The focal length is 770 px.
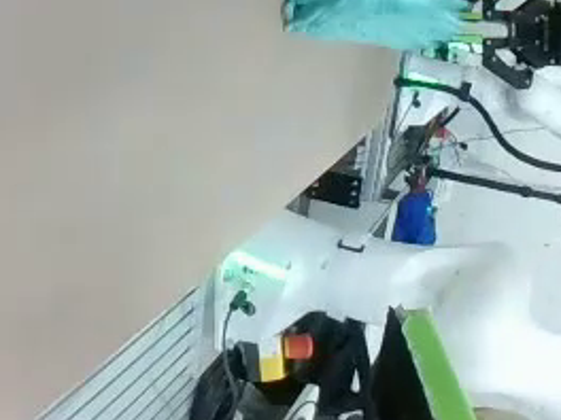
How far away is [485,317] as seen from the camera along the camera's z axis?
904 mm

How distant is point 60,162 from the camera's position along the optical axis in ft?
1.144

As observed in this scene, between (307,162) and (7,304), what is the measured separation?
42.6cm

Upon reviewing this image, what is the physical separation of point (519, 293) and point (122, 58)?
0.706 metres

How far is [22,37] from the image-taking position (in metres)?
0.299

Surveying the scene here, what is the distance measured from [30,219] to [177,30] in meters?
0.148

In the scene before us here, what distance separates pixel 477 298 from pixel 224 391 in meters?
0.410

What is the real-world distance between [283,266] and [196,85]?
0.559 metres

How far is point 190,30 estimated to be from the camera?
17.31 inches

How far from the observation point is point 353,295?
3.294 feet

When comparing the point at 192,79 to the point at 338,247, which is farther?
the point at 338,247

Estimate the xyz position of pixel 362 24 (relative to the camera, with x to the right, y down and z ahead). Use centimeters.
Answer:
(7.1, -15.5, 63.6)

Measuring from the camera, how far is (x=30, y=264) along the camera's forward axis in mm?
348

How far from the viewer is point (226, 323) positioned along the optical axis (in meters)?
1.060

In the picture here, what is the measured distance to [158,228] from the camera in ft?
1.522

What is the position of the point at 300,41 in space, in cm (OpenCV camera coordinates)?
(1.8, -13.8, 62.7)

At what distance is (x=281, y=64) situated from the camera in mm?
598

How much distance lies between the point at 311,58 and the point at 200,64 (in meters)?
0.225

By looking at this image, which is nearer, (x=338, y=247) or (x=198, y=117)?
(x=198, y=117)

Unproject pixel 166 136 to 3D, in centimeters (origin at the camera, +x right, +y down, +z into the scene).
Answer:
(-6.6, -4.3, 44.6)
